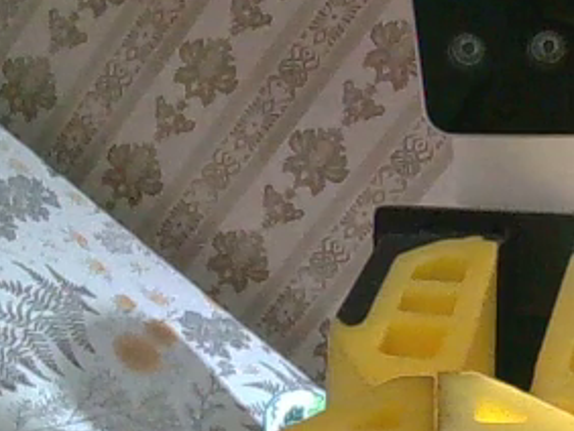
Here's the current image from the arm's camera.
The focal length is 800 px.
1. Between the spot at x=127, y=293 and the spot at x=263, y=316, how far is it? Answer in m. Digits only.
0.171
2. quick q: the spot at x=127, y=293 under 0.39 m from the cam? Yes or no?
no
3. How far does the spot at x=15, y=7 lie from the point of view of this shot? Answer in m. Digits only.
0.850
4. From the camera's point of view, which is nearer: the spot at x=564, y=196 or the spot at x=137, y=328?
spot at x=564, y=196
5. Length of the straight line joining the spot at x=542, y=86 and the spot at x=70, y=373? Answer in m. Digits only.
0.513
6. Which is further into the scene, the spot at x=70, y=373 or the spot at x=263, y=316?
spot at x=263, y=316
